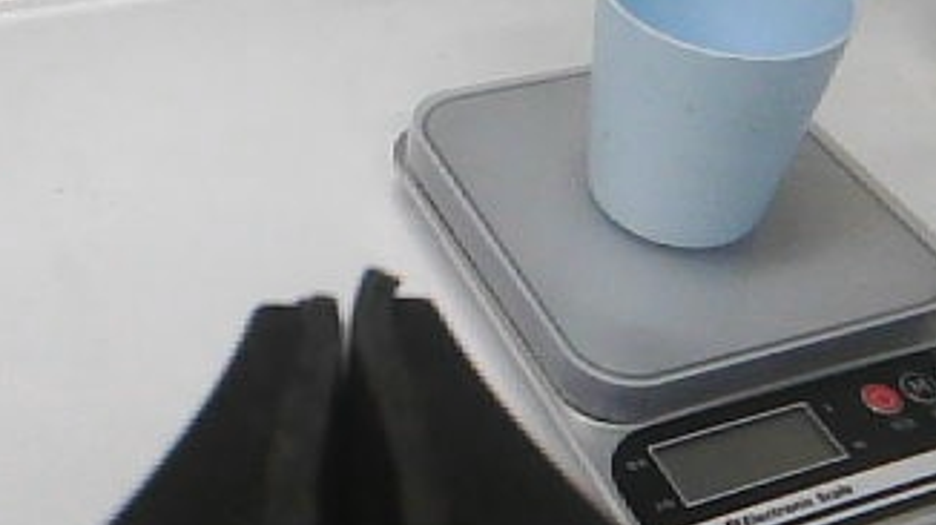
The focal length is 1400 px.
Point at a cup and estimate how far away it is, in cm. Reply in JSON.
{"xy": [724, 24], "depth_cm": 45.7}
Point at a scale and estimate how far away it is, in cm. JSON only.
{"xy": [782, 403], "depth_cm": 41.7}
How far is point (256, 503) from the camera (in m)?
0.08
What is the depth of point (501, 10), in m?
0.63
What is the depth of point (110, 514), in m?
0.39
